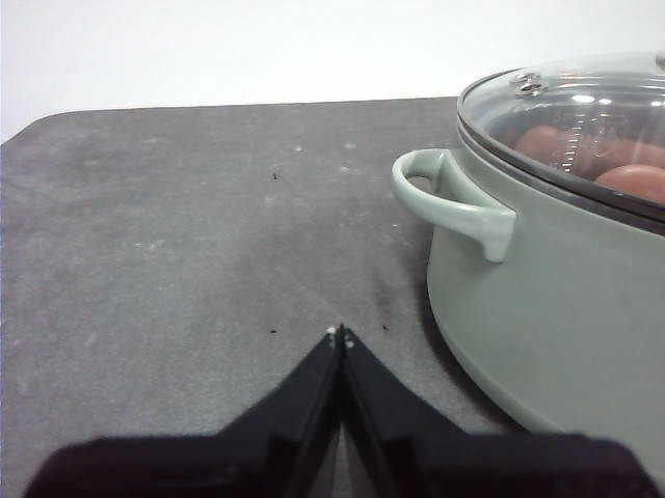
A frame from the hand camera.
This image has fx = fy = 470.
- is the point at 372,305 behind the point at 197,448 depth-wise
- Yes.
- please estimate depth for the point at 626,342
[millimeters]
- About 167 millimeters.
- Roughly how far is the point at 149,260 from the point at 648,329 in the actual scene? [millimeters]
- About 333 millimeters.
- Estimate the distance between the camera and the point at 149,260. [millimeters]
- About 374 millimeters.
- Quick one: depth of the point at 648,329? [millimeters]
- About 161 millimeters.
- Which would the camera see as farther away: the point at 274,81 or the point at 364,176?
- The point at 274,81.
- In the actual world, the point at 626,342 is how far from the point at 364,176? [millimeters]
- About 357 millimeters.
